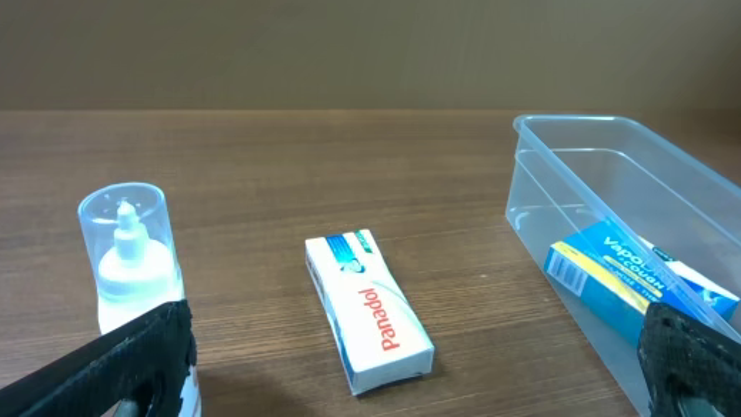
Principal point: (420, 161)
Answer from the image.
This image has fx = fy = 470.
xyz of the bottle relative to the camera, in cm, axes x right, y down, z forward. (-11.6, 2.4, 18.1)
